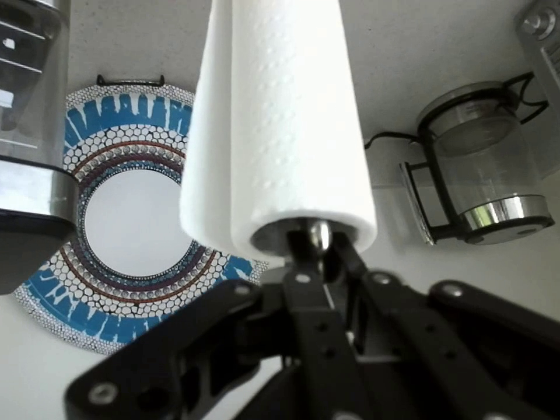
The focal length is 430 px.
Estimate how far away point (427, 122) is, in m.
0.790
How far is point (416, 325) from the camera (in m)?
0.097
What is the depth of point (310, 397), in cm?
7.4
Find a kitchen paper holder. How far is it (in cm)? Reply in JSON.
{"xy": [294, 128], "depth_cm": 15.5}
